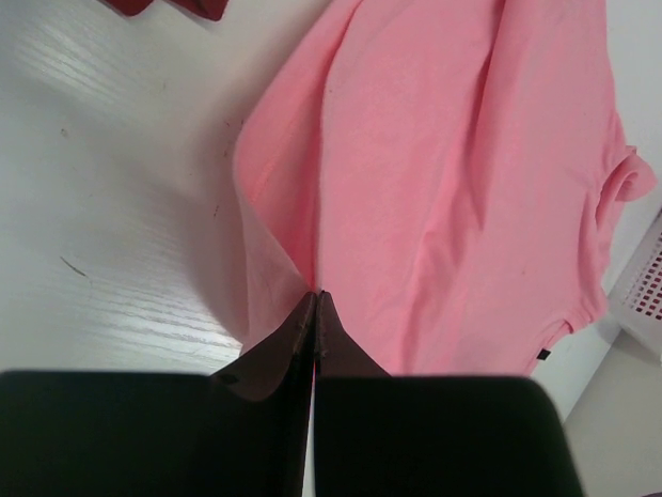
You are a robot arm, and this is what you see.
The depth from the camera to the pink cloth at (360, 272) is 29cm.
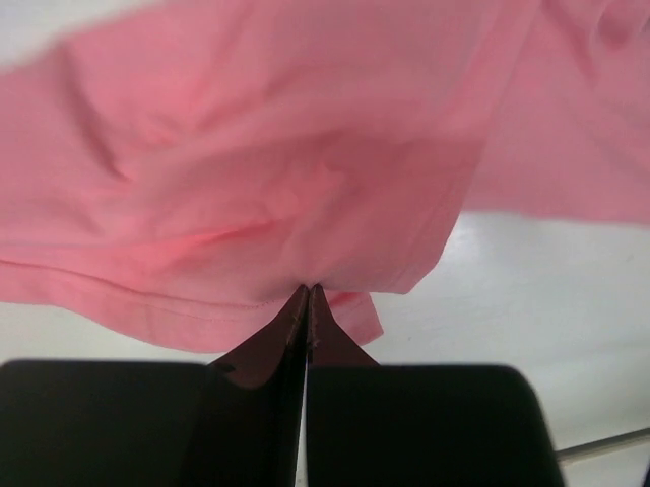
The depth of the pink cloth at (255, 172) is 22cm.
